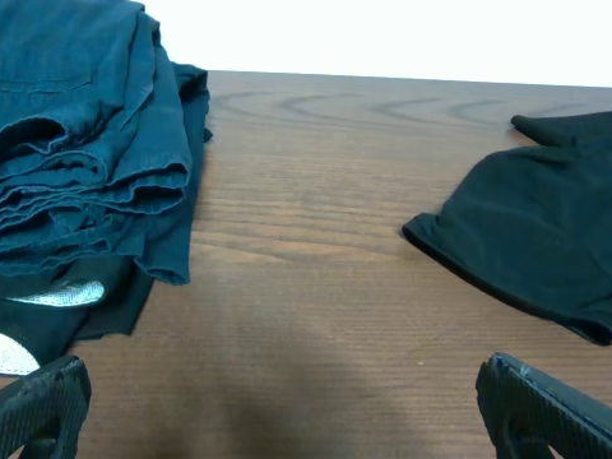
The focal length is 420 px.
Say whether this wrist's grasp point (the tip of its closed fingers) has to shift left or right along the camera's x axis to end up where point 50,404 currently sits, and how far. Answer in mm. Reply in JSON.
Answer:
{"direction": "left", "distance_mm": 44}

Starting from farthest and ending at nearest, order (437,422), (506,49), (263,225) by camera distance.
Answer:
(506,49), (263,225), (437,422)

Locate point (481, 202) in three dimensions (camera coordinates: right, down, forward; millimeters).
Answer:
(146, -23, 351)

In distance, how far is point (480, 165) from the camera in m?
0.390

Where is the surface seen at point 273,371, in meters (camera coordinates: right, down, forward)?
(-0.018, 0.079, 0.228)

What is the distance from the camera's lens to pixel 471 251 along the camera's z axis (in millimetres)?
311

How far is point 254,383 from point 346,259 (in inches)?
4.51

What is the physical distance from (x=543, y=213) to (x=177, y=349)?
308 mm

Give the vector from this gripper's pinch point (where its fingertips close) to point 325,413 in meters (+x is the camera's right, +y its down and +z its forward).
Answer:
(0.015, 0.061, 0.119)

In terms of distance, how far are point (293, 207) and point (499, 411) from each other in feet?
0.857

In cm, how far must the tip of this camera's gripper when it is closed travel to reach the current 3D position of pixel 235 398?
13.4

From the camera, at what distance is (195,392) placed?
21.4cm

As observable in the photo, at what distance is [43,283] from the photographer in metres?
0.209

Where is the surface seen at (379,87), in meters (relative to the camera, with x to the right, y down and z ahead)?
(0.094, -0.183, 0.538)

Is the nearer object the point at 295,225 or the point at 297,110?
the point at 295,225

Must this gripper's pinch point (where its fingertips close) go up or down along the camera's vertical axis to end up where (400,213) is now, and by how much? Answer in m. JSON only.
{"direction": "up", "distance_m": 0.047}

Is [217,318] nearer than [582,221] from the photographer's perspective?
Yes

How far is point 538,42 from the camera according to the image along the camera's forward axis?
21.92 inches

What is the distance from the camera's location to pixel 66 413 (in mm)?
84

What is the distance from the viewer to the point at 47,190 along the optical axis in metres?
0.211

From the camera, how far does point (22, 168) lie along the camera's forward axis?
208mm

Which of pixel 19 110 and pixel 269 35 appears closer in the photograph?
pixel 19 110

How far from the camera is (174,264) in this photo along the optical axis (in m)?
0.264

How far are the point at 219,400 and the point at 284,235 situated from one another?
13.4 cm

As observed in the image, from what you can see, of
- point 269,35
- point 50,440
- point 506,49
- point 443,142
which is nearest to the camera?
point 50,440

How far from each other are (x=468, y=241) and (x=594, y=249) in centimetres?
10.3

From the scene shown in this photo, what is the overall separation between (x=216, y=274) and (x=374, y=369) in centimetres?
11.7
